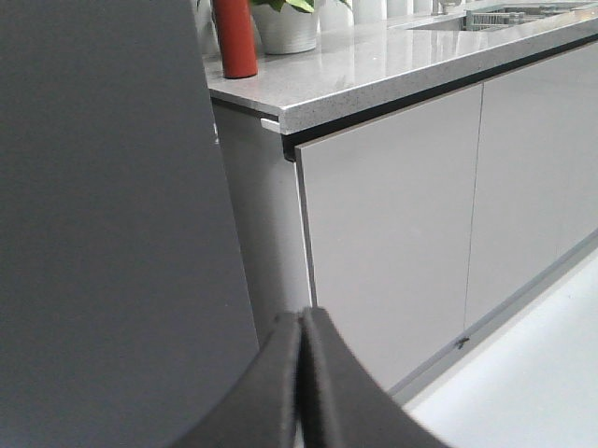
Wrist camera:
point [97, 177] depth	50 cm
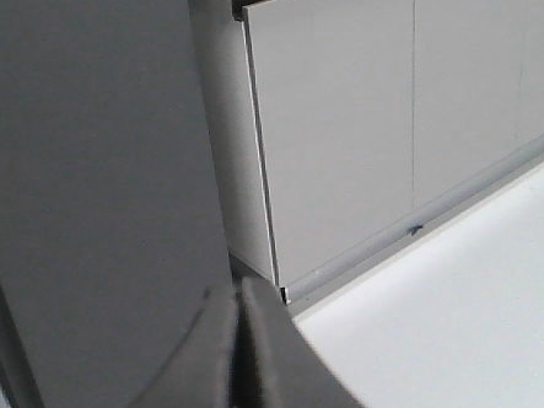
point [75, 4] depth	73 cm
